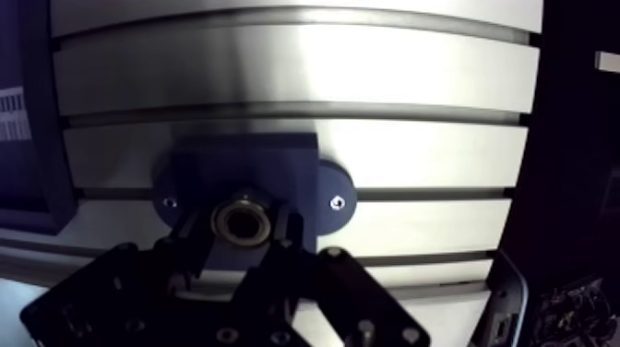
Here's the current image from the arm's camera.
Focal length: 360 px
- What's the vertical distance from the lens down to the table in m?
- about 0.181 m
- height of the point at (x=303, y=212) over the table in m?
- about 0.024 m
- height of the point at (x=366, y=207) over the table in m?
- about 0.000 m
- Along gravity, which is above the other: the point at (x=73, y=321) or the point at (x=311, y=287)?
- the point at (x=73, y=321)
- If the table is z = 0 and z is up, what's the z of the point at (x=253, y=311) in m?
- about 0.114 m
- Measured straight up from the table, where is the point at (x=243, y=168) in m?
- about 0.024 m
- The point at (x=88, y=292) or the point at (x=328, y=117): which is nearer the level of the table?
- the point at (x=328, y=117)
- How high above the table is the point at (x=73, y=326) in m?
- about 0.118 m
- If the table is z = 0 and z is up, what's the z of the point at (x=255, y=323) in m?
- about 0.119 m
